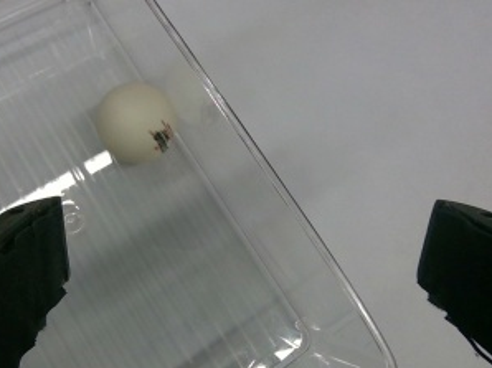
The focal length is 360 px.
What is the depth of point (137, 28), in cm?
22.0
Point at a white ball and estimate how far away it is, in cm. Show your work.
Location: (136, 117)
Endpoints: (118, 86), (153, 157)
Size in pixels = √((153 − 118)² + (157 − 86)²) = 79 px
Actual size ≈ 4.3 cm
Distance = focal length × actual size ÷ size in pixels = 360 × 4.3 ÷ 79 = 19.6 cm
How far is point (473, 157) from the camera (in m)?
0.227
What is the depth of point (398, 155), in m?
0.222
